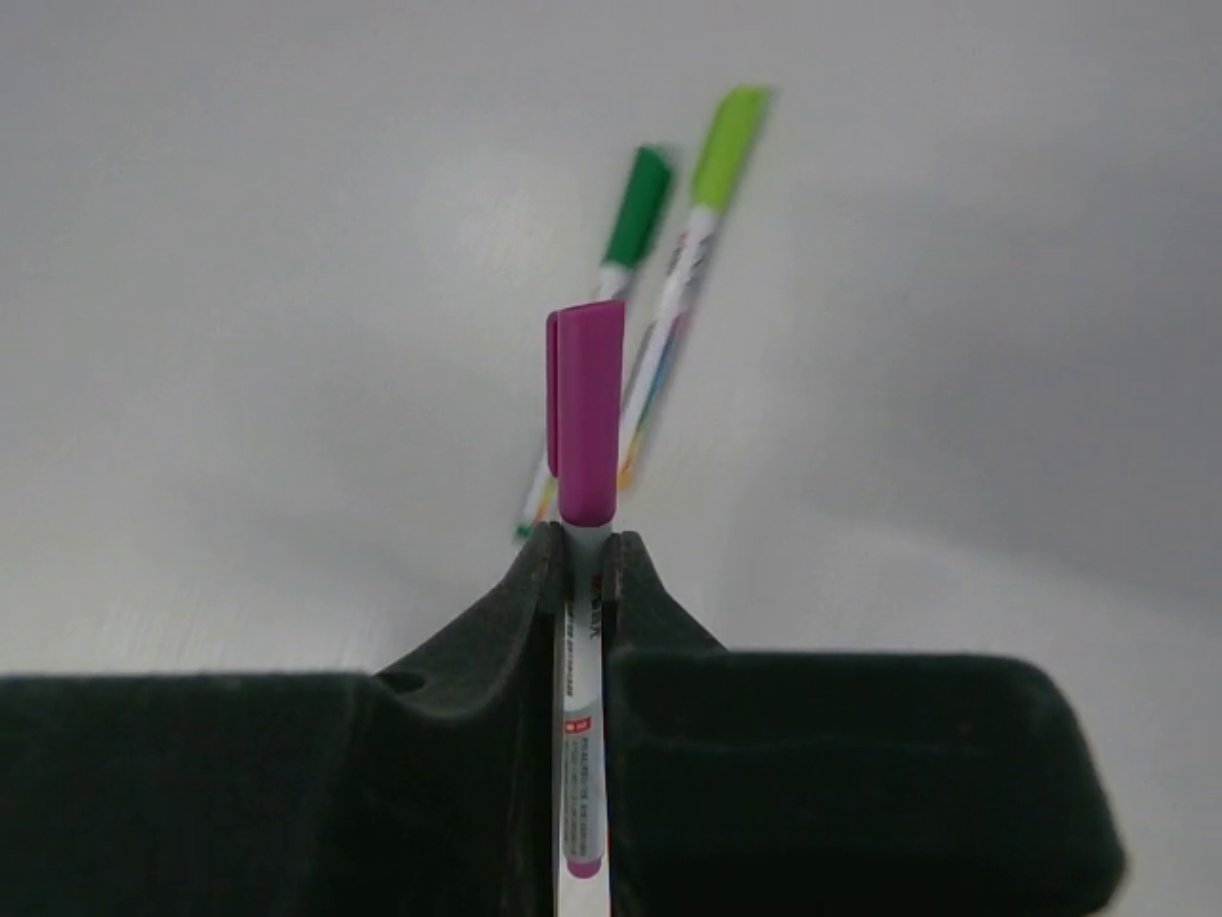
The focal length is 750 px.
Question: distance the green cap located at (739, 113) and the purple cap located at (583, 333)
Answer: Approximately 0.157m.

